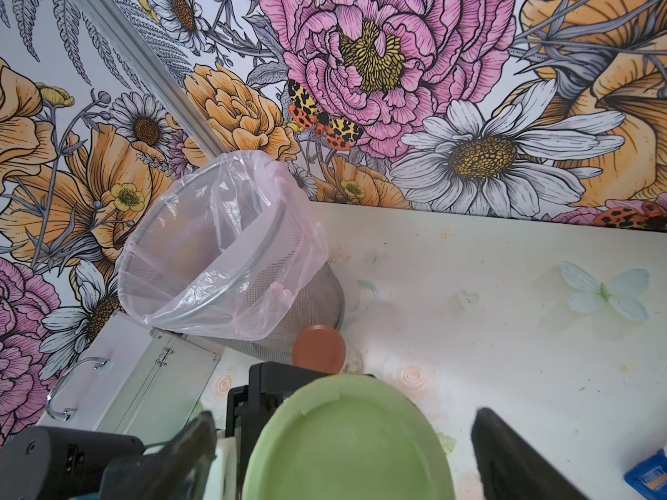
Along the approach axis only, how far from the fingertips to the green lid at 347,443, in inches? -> Close to 0.3 inches.
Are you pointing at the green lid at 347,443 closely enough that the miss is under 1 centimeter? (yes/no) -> No
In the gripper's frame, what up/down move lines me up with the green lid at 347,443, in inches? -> Move the gripper 1.0 inches down.
